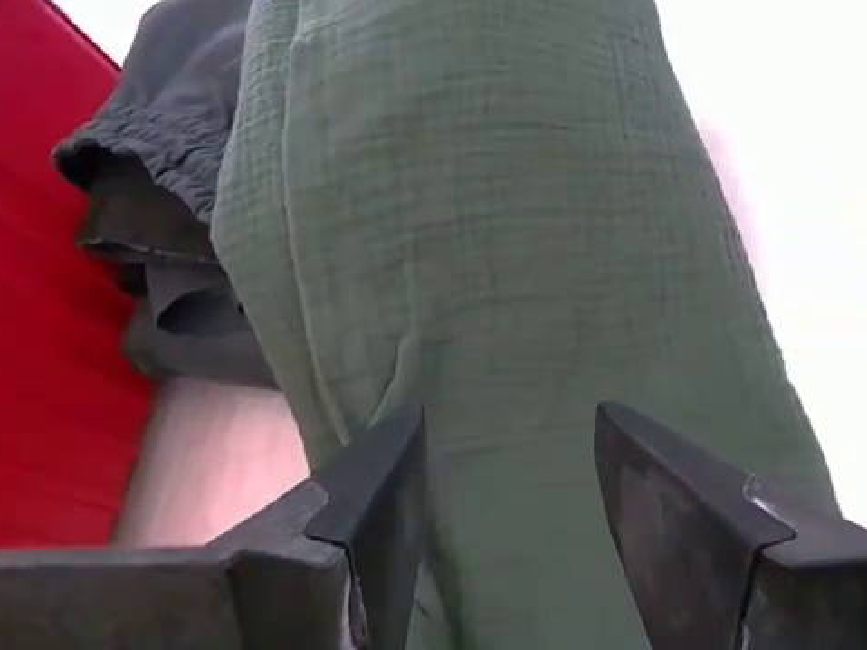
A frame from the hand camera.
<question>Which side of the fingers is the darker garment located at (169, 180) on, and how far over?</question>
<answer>Something like 0.133 m to the left.</answer>
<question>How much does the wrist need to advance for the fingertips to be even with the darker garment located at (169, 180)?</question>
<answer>The darker garment located at (169, 180) is 0.158 m ahead.</answer>
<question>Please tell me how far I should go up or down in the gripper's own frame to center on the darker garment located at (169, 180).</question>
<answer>The up/down offset of the darker garment located at (169, 180) from the tool axis, in the gripper's own frame, is 0.030 m up.</answer>
